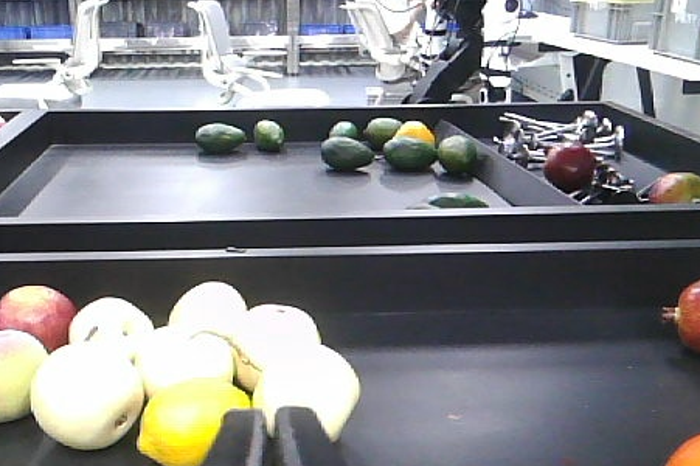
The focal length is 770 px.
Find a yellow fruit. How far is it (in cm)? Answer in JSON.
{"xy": [182, 417], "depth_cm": 56.7}
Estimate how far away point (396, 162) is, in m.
1.381
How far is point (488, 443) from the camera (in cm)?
61.7
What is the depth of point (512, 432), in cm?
63.0
